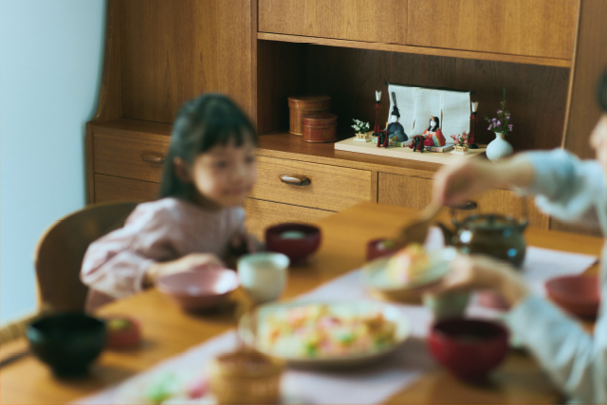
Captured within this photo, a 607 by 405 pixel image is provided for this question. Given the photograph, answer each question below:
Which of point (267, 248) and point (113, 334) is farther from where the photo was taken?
point (267, 248)

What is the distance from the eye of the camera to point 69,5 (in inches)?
125

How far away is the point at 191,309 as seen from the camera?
1333 mm

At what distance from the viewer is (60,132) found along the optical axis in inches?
128

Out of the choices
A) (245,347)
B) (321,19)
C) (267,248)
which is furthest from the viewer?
(321,19)

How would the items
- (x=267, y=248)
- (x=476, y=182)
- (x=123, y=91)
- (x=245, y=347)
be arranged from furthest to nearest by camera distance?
(x=123, y=91), (x=267, y=248), (x=476, y=182), (x=245, y=347)

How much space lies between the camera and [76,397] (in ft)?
3.41

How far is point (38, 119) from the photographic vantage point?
3148 mm

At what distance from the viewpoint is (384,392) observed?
107 centimetres

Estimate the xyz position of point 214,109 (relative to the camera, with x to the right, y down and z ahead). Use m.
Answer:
(-0.18, -0.19, 1.55)

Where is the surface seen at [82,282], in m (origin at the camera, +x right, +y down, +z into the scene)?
(-0.48, 0.17, 1.68)

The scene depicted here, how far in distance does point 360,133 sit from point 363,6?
0.49 meters

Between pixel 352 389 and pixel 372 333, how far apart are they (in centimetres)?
11

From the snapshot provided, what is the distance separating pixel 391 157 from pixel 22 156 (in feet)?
4.84

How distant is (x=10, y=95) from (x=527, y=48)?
1.95 m

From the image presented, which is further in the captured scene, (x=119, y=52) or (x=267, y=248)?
(x=119, y=52)

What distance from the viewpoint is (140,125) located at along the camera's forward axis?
3324mm

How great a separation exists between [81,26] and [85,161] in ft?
1.91

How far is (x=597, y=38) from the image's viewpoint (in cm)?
240

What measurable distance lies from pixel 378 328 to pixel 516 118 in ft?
6.49

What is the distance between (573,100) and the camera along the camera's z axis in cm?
243

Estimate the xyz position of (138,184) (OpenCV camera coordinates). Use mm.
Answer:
(-700, -77, 3279)

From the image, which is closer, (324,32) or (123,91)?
(324,32)
